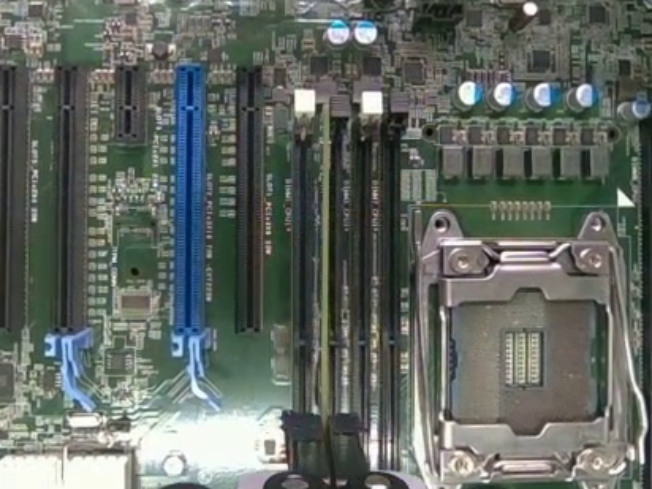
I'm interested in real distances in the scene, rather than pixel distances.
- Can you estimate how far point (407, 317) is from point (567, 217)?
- 2.7 in
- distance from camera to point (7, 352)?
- 8.4 in
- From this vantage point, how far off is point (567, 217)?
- 9.0 in
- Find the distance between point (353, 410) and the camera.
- 8.8 in
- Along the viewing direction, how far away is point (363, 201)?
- 8.7 in
